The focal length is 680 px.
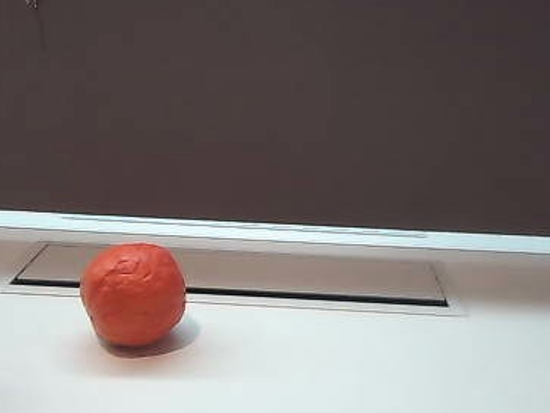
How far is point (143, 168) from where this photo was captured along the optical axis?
663 mm

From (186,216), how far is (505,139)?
311 mm

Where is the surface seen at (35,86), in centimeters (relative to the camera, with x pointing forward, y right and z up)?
(64.0, -21.9, 10.9)

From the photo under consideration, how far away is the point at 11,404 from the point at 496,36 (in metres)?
0.48

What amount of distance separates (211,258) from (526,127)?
0.31 metres

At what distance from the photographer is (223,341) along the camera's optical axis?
19.40 inches

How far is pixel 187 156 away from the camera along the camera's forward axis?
0.66 m

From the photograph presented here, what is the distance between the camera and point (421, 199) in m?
0.66

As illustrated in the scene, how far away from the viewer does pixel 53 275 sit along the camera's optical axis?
23.26 inches

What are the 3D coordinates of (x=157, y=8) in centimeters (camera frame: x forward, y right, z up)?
(61.3, -10.2, 17.1)

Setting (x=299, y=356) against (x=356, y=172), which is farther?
(x=356, y=172)

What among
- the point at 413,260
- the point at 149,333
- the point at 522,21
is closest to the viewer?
the point at 149,333

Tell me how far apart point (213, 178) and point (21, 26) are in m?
0.21

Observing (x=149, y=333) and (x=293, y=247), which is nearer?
(x=149, y=333)

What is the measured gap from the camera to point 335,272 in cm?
62.1

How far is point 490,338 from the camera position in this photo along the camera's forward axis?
1.680 ft

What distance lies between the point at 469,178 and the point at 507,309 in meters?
0.15

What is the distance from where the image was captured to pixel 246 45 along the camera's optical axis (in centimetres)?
62.0

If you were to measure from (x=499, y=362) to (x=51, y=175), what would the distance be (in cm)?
44.2

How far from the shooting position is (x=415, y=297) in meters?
0.57

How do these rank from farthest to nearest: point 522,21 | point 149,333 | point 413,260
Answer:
point 413,260 > point 522,21 > point 149,333

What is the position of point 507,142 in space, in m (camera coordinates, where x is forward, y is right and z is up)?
(0.642, 0.215, 0.059)
